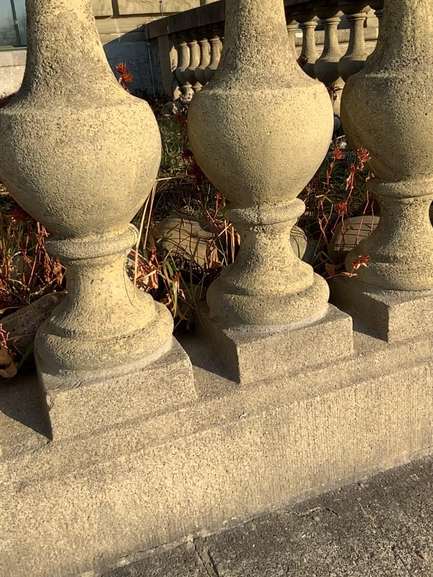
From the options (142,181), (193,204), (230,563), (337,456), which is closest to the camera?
(142,181)

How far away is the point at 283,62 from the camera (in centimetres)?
77

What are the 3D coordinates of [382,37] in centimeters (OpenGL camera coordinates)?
(25, 38, -89)

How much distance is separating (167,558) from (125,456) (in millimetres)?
159

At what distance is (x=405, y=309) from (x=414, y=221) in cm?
14

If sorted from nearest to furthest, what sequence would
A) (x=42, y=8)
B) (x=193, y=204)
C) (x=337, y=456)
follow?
(x=42, y=8) < (x=337, y=456) < (x=193, y=204)

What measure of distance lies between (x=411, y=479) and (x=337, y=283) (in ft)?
1.07

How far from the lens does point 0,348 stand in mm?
847

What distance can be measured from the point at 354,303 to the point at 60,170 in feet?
1.77

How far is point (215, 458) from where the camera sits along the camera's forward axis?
847mm

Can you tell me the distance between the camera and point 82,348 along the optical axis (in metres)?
0.78

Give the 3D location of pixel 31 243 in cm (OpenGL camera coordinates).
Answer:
(-28, 7, -90)

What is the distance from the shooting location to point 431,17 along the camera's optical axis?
0.84 meters

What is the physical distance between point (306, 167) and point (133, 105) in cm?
25

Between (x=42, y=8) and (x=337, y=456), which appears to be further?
(x=337, y=456)

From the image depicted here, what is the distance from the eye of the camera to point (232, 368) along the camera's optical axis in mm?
875

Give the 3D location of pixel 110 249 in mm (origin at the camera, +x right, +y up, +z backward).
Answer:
(-137, 51, -782)

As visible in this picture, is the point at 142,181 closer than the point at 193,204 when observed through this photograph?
Yes

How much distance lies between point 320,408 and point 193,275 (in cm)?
31

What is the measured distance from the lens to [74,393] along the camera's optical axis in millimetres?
774

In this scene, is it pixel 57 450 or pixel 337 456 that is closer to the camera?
pixel 57 450

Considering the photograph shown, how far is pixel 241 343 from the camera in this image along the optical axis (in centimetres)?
86

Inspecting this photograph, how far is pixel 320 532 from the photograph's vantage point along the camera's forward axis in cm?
86
